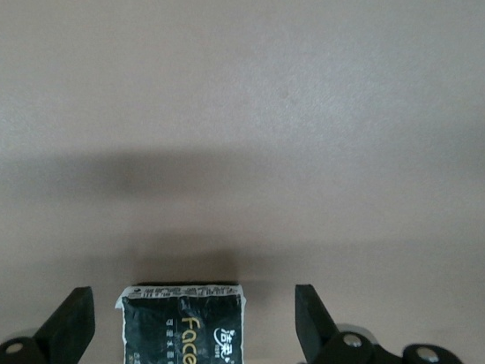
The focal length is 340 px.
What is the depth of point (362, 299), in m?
0.21
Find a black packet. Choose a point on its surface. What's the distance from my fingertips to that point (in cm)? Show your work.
Where the fingertips would meet: at (194, 291), depth ≈ 16.4 cm
Black packet: at (182, 329), depth ≈ 19.0 cm
Forward = object depth - fingertip depth = 19.0 - 16.4 = 2.6 cm
Right of the fingertips ≈ -0.8 cm
Down from the fingertips ≈ 3.1 cm
Total distance = √(forward² + right² + down²) = √(2.6² + (-0.8)² + 3.1²) = 4.1 cm
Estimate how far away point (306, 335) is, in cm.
12.9
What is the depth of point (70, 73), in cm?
20.5
